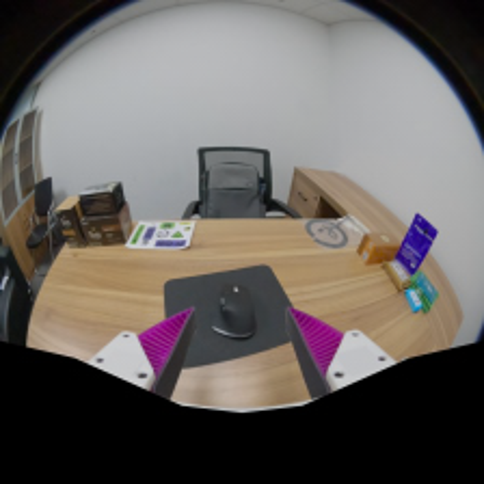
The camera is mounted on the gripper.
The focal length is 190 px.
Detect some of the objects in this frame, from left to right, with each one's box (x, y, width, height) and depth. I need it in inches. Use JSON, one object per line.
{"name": "brown cardboard box", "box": [80, 201, 52, 45], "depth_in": 17.1}
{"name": "white sticker sheet", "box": [125, 220, 69, 31], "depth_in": 21.0}
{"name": "black mouse pad", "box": [164, 266, 128, 101], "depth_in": 15.2}
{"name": "black office chair", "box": [182, 147, 118, 71], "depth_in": 37.4}
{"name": "black chair", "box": [182, 147, 118, 73], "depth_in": 38.5}
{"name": "black computer mouse", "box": [212, 285, 45, 54], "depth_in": 13.1}
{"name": "wooden cabinet", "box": [287, 169, 59, 49], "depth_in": 46.7}
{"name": "brown cardboard box", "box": [357, 233, 45, 31], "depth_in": 17.9}

